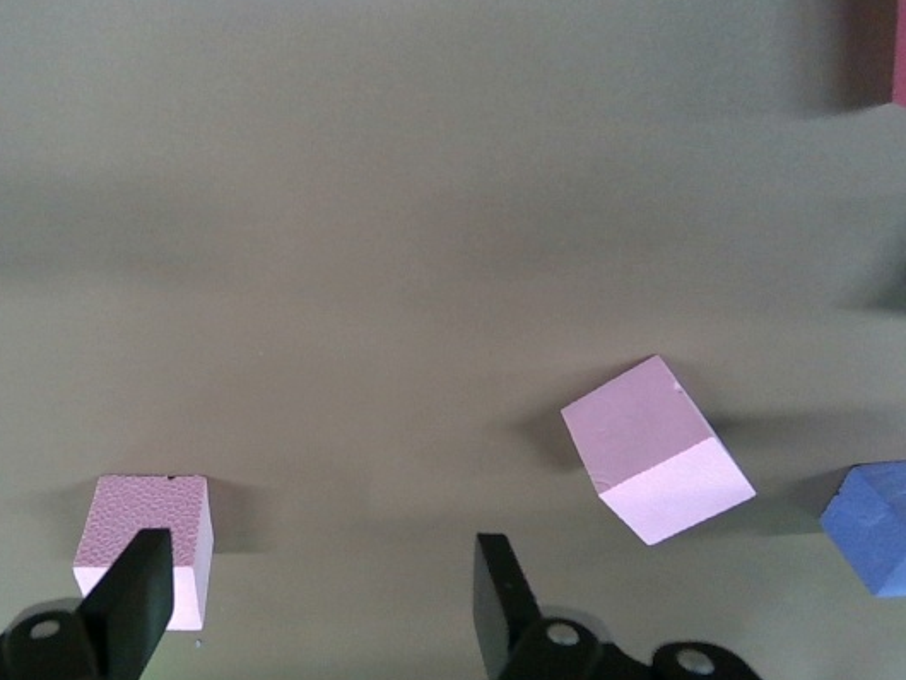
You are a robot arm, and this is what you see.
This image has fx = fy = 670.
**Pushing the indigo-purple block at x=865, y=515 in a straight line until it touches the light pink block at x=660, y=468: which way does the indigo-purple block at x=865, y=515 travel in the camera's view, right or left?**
Left

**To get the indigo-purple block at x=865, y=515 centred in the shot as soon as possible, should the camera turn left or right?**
Right

